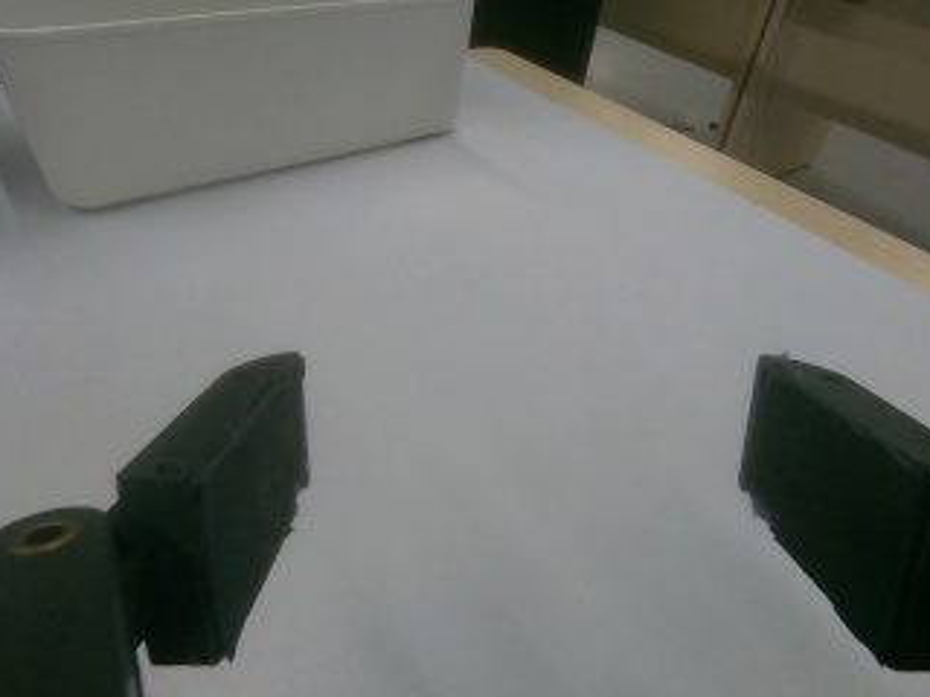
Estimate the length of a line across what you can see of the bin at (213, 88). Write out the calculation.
Real span ≈ 25.5 cm
Edge pixels: (13, 104), (457, 104)
Span in the image = 457 - 13 = 444 px
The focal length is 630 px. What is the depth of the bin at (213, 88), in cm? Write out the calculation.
Depth = focal length * real span / span in the image = 630 * 25.5 / 444 = 36.2 cm
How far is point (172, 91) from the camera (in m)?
0.326
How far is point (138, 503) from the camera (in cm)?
6.3
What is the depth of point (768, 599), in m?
0.205
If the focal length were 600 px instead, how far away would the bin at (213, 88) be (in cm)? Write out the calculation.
Depth = focal length * real span / span in the image = 600 * 25.5 / 444 = 34.5 cm
